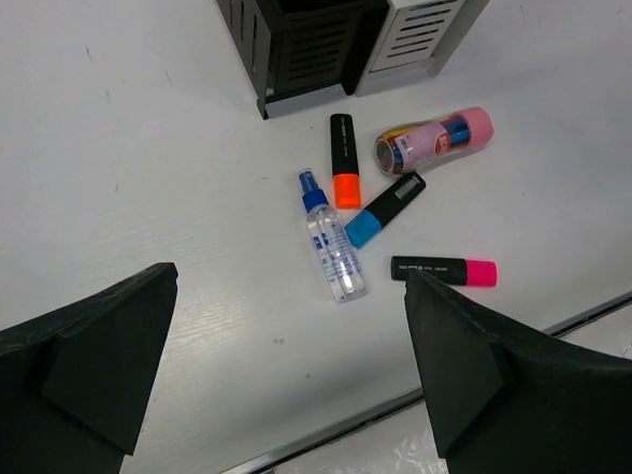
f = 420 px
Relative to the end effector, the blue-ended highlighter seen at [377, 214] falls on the right.
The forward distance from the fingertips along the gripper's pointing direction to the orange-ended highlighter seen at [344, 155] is 9.8 inches.
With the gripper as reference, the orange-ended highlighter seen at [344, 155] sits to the right.
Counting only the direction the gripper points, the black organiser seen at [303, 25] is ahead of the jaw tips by 10.0 inches.
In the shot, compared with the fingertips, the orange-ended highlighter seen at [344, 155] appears higher.
